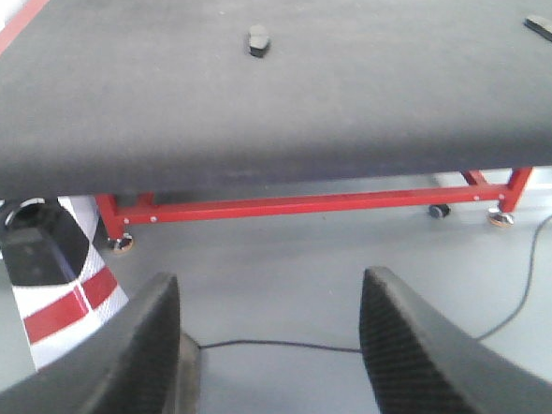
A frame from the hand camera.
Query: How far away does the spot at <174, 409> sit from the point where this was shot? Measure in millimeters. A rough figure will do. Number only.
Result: 1107
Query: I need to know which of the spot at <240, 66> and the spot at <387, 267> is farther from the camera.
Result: spot at <387, 267>
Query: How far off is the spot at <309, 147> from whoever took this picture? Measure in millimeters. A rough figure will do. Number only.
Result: 604
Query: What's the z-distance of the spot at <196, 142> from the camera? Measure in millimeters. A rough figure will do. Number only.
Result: 601
